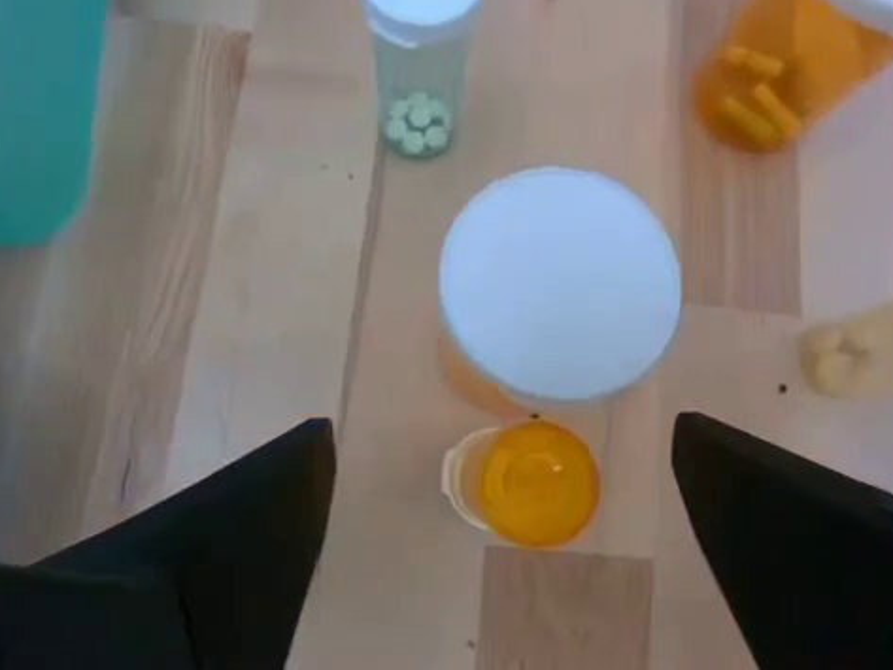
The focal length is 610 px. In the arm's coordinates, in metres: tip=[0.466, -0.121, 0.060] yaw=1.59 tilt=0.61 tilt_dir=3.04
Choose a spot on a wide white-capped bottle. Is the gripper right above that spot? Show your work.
Wide white-capped bottle: pixel (561, 287)
Where the gripper would land: (500, 443)
Offset right in the picture ≈ 0.011 m
Offset up in the picture ≈ 0.027 m
Picture right, in the arm's axes = (cos(yaw), sin(yaw)) = (cos(1.59), sin(1.59)) = (-0.019, 1.000)
Picture up, in the arm's axes = (-sin(yaw), cos(yaw)) = (-1.000, -0.019)
Move = offset right * picture right + offset up * picture up = 0.011 * (-0.019, 1.000) + 0.027 * (-1.000, -0.019) = (-0.027, 0.010) m
Goal = tip + move = (0.466, -0.121) + (-0.027, 0.010) = (0.439, -0.111) m
Distance to move = sqrt((-0.027)^2 + 0.010^2) = 0.029 m
Lined up (within 0.02 m)? 0.029 >= 0.02, so no
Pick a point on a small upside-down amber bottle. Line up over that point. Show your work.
Small upside-down amber bottle: pixel (533, 484)
Where the gripper would land: (500, 443)
Offset right in the picture ≈ 0.006 m
Offset up in the picture ≈ -0.007 m
Picture right, in the arm's axes = (cos(yaw), sin(yaw)) = (cos(1.59), sin(1.59)) = (-0.019, 1.000)
Picture up, in the arm's axes = (-sin(yaw), cos(yaw)) = (-1.000, -0.019)
Move = offset right * picture right + offset up * picture up = 0.006 * (-0.019, 1.000) + (-0.007) * (-1.000, -0.019) = (0.007, 0.006) m
Goal = tip + move = (0.466, -0.121) + (0.007, 0.006) = (0.473, -0.115) m
Distance to move = sqrt(0.007^2 + 0.006^2) = 0.009 m
Lined up before moving (within 0.02 m)? 0.009 < 0.02, so yes
